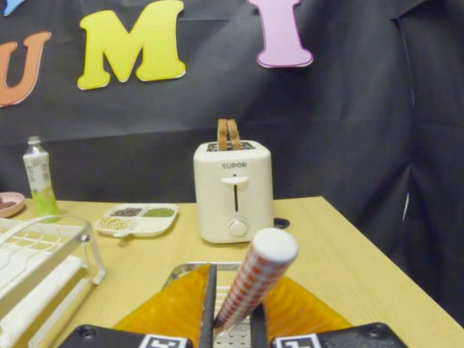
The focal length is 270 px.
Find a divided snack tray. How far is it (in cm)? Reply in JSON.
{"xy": [132, 219], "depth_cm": 50.0}
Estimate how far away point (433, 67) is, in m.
0.55
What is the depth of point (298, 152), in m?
0.74
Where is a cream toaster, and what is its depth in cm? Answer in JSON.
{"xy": [232, 171], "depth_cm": 38.5}
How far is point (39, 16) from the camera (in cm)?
64.0
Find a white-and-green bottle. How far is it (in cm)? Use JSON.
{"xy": [37, 159], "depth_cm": 46.2}
